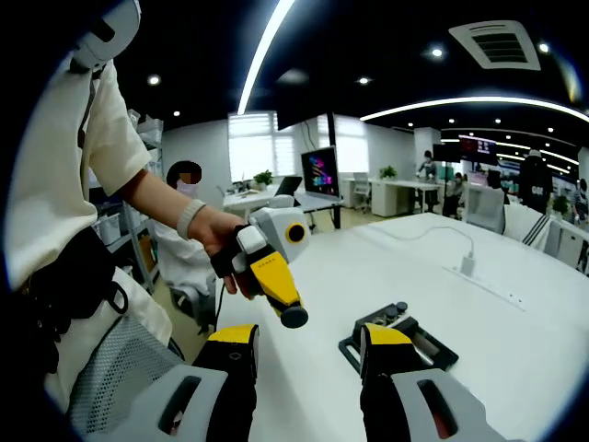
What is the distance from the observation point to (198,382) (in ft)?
0.157

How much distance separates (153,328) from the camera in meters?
0.173

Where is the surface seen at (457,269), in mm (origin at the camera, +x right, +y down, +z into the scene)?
(430, 98, 421)

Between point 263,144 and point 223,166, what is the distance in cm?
105.9

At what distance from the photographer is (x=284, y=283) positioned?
0.448 feet

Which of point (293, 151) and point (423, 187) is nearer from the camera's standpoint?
point (423, 187)

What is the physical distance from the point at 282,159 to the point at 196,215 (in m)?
4.443

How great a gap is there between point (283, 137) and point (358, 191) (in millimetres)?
2201

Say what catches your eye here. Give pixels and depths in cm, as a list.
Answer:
- seated person (181, 262): 76.4 cm

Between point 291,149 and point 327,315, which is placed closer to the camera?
point 327,315

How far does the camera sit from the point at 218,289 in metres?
0.428

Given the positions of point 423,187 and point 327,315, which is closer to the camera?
point 327,315

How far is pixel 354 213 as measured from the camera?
446.9 centimetres

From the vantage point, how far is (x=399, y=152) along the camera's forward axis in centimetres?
515.3

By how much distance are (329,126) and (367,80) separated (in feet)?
9.568

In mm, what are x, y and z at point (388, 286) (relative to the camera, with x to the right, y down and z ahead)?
(188, 118, 402)

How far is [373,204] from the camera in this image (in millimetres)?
4141

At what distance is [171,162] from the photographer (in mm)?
3426
